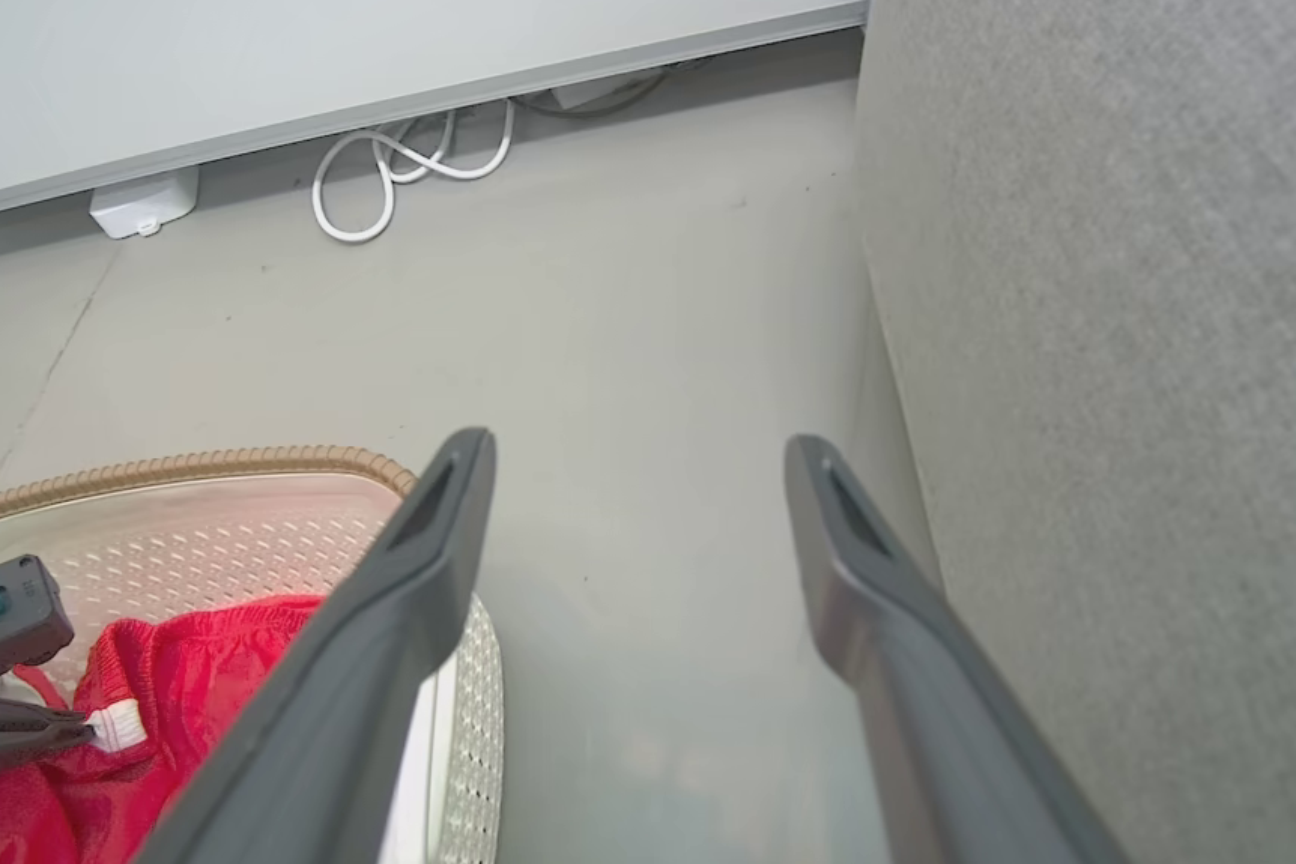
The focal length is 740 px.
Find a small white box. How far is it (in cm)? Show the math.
Location: (139, 203)
Edge pixels: (93, 218), (196, 195)
Size in the image = √((196 − 93)² + (218 − 195)²) = 106 px
True size ≈ 9.6 cm
Distance = focal length × true size ÷ size in the image = 740 × 9.6 ÷ 106 = 67.0 cm
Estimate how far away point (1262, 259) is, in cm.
11.7
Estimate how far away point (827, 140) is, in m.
0.610
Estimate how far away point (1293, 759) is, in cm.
10.4
